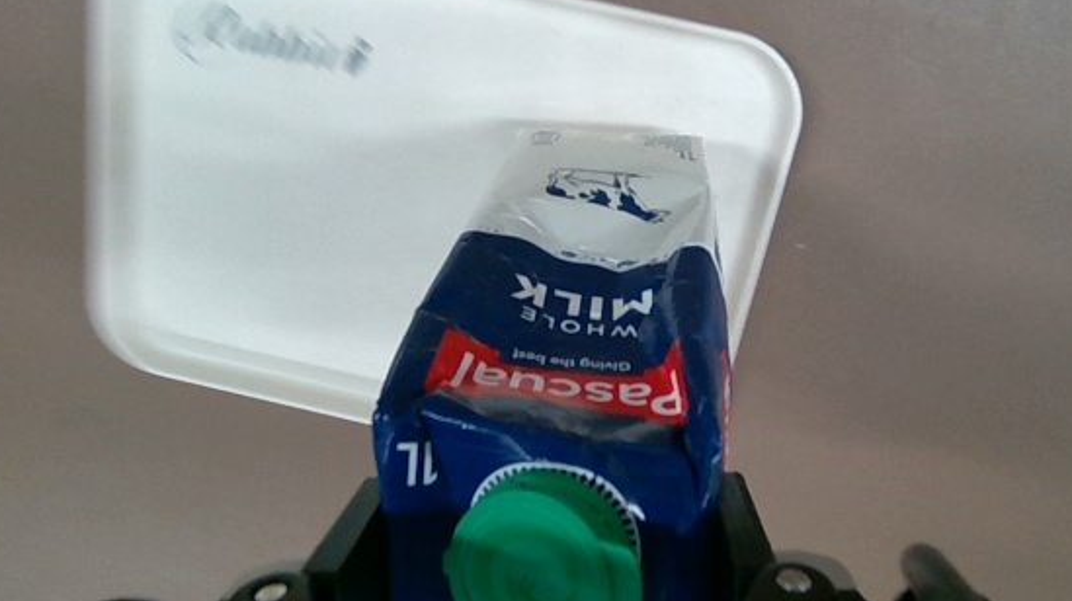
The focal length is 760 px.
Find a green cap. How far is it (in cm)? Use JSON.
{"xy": [543, 568], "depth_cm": 11.9}
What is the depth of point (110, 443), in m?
0.40
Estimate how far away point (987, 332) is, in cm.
35.3
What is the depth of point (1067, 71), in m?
0.32
